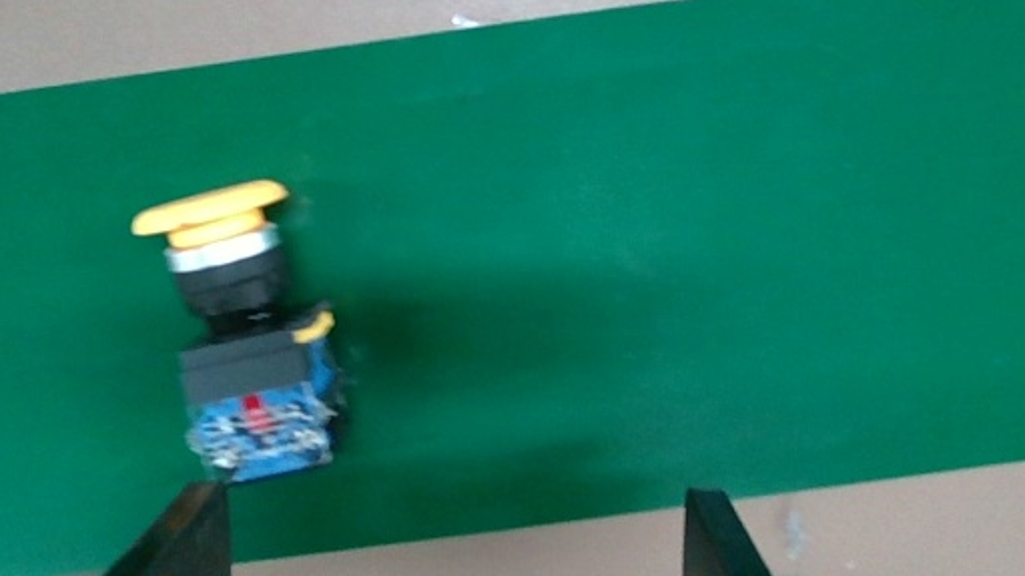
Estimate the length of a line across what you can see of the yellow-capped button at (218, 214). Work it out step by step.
Real size ≈ 3.8 cm
Edges: (148, 234), (287, 196)
Size in the image = √((287 - 148)² + (234 - 196)²) = 144 px
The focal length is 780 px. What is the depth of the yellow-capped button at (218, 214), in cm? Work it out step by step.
Depth = focal length · real size / size in the image = 780 · 3.8 / 144 = 20.6 cm
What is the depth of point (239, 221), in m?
0.211
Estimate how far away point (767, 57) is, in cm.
21.9
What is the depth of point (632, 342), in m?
0.227
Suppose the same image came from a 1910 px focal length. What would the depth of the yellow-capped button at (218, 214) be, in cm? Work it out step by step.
Depth = focal length · real size / size in the image = 1910 · 3.8 / 144 = 50.4 cm
